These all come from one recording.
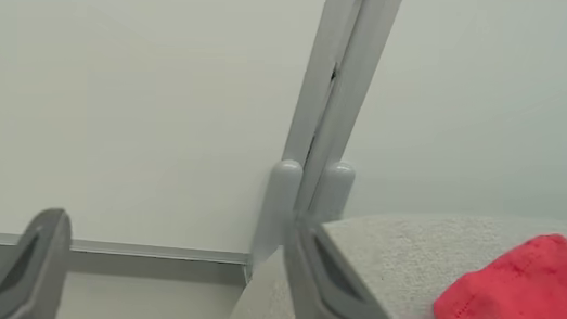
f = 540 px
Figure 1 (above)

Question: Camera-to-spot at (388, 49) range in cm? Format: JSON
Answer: {"answer_cm": 63.7}

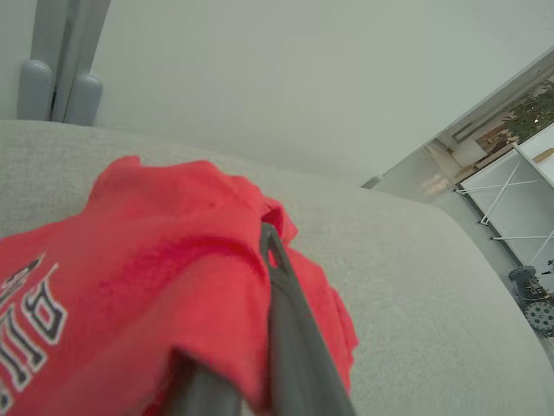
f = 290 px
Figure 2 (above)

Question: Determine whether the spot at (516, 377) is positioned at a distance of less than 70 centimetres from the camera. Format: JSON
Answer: {"answer": true}

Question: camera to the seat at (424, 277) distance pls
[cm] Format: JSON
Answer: {"answer_cm": 44.0}

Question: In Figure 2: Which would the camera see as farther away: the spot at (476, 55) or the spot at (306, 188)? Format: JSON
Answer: {"answer": "spot at (476, 55)"}

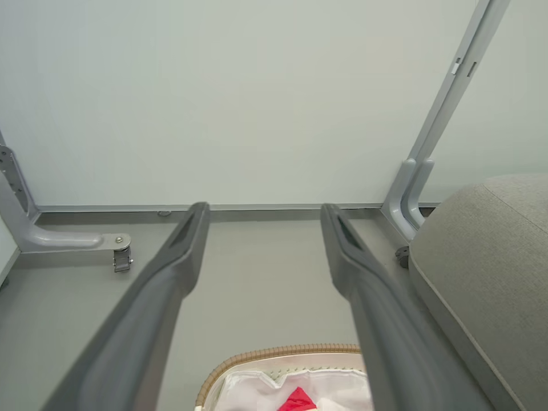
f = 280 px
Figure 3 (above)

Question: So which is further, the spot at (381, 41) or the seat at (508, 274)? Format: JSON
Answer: {"answer": "spot at (381, 41)"}

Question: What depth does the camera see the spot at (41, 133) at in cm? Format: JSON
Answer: {"answer_cm": 51.2}

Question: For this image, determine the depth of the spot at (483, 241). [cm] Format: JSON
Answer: {"answer_cm": 48.7}

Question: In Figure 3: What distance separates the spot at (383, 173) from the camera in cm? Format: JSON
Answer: {"answer_cm": 79.7}

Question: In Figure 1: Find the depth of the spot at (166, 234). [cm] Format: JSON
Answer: {"answer_cm": 70.3}

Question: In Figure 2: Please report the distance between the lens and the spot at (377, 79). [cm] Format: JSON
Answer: {"answer_cm": 66.8}

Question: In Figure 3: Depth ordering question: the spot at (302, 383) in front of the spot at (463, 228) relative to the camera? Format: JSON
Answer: {"answer": true}

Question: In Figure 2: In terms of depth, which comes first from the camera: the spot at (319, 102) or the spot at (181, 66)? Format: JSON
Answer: {"answer": "spot at (181, 66)"}

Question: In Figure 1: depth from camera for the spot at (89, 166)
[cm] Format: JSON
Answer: {"answer_cm": 62.4}

